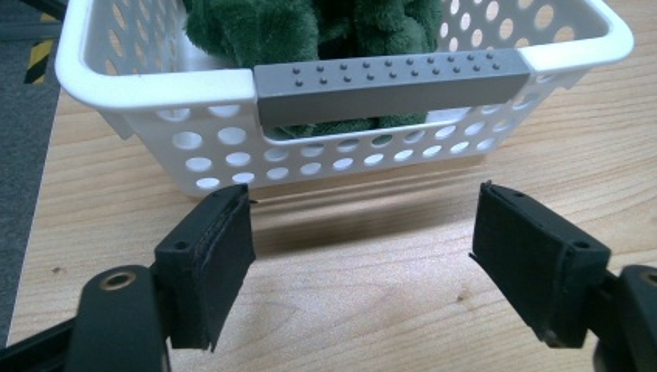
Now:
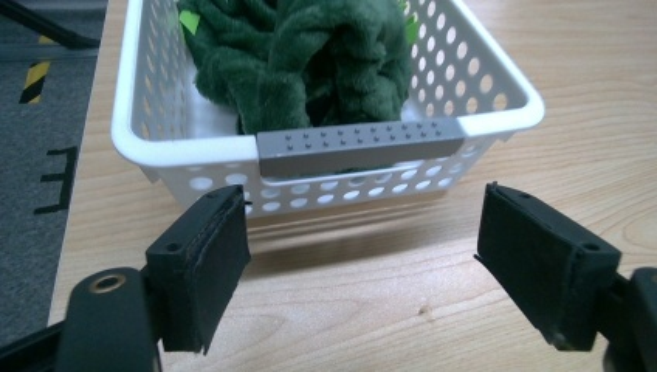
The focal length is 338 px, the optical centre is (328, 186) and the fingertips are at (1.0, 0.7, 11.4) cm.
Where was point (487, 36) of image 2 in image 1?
out of view
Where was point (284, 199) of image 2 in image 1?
[293, 163]
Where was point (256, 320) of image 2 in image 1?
[261, 308]
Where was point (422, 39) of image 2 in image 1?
out of view
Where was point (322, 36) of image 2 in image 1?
out of view
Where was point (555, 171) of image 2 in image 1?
[612, 133]
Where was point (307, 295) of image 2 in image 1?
[322, 279]
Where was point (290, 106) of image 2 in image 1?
[299, 42]
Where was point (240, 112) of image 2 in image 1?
[238, 58]
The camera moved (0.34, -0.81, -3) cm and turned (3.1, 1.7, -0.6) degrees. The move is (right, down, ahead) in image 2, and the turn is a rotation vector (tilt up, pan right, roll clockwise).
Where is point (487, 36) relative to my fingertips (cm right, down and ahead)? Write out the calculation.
Same point in image 1: out of view, so can't triangulate
Estimated depth ≈ 17.3 cm
Right of the camera = (x - centre x) × depth / focal length = (487 - 328) × 17.3 / 338 = 8.1 cm
Down from the camera = (y - centre y) × depth / focal length = (36 - 186) × 17.3 / 338 = -7.7 cm
Offset = (right, down, depth) - fingertips = (8.1, -7.7, 17.3) - (1.0, 0.7, 11.4) = (7.1, -8.4, 5.9) cm
Between the fingers? no
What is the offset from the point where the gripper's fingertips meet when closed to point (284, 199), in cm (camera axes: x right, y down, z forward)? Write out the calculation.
Same point in image 1: (293, 163)
Lens distortion: small
Corrected for the turn = (293, 163) rotated by (-3.1, -1.7, 0.6) degrees = (283, 181)
Disparity in y = 181 - 199 = -18 px
Pixels from centre = 181 - 186 = -5 px
Depth = (focal length × move down - pixels from centre × move ahead) / disparity = (338 × (-0.81) - (-5) × (-3)) / (-18) = (-273.78 - 15) / (-18) = -288.78 / (-18) = 16.0 cm
Right of the camera = (x - centre x) × depth / focal length = (284 - 328) × 16.0 / 338 = -2.1 cm
Down from the camera = (y - centre y) × depth / focal length = (199 - 186) × 16.0 / 338 = 0.6 cm
Offset = (right, down, depth) - fingertips = (-2.1, 0.6, 16.0) - (1.0, 0.7, 11.4) = (-3.1, -0.1, 4.6) cm
Between the fingers? no
